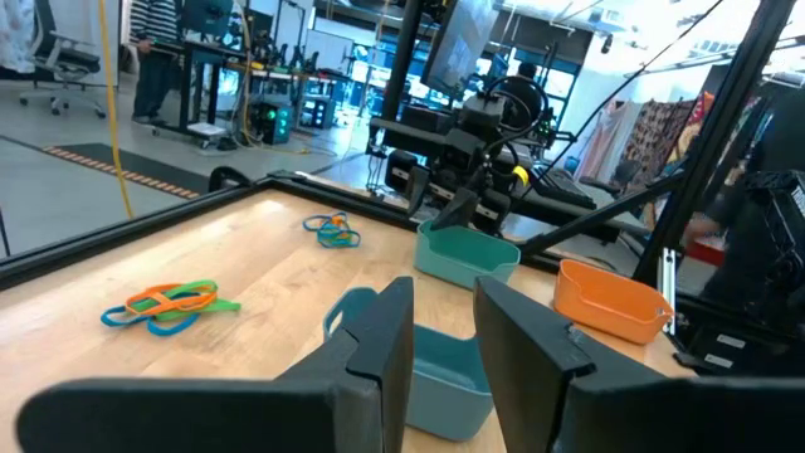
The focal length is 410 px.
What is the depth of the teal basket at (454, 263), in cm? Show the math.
Real span ≈ 14.1 cm
Edge pixels: (417, 240), (511, 273)
Apparent span = sqrt((511 - 417)^2 + (273 - 240)^2) = 100 px
Distance from the camera = focal length * real span / apparent span = 410 * 14.1 / 100 = 57.8 cm
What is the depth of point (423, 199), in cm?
58.4
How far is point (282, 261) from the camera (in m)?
0.534
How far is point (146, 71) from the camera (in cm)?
359.8
